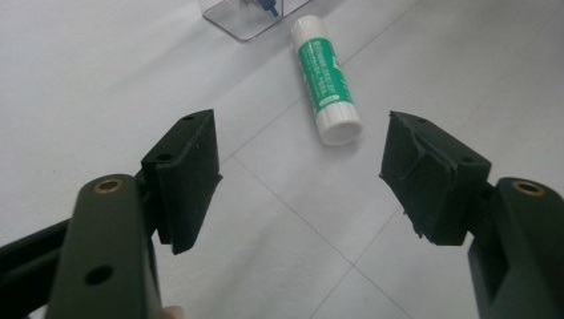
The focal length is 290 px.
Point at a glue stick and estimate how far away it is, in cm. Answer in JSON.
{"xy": [337, 120], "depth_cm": 16.0}
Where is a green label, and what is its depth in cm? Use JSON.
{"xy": [323, 76], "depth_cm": 17.6}
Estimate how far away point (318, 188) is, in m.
0.166
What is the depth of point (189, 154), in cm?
8.0
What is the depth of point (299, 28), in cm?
20.2
